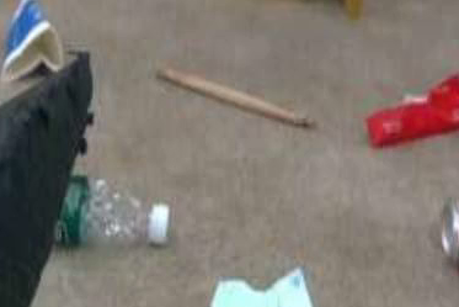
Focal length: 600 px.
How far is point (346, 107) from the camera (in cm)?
95.8
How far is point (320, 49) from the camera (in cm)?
111.7
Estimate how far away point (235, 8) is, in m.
1.21
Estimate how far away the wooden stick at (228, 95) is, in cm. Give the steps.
Real size ≈ 25.4 cm
Edges: (159, 71), (312, 125)
Apparent size = √((312 - 159)² + (125 - 71)²) = 162 px
Distance = focal length × real size / apparent size = 600 × 25.4 / 162 = 94.1 cm
